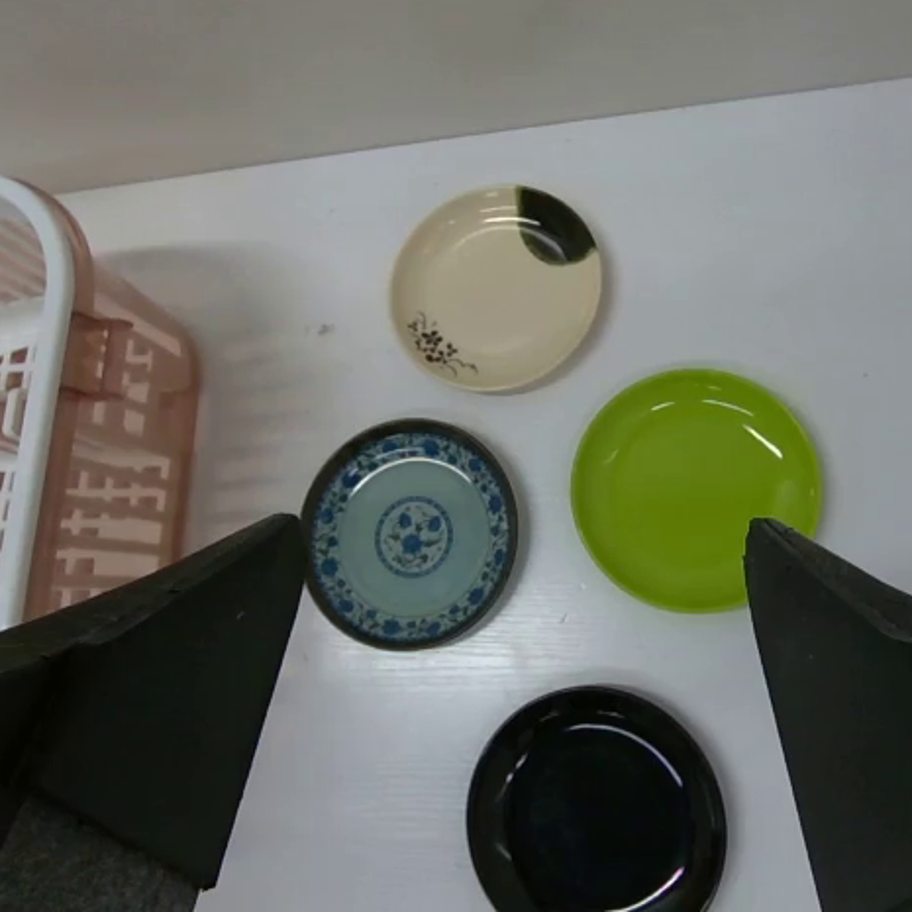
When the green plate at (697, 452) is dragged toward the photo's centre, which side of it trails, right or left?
right

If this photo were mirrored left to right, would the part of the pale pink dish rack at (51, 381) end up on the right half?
yes

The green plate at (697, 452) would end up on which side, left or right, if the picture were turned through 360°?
right

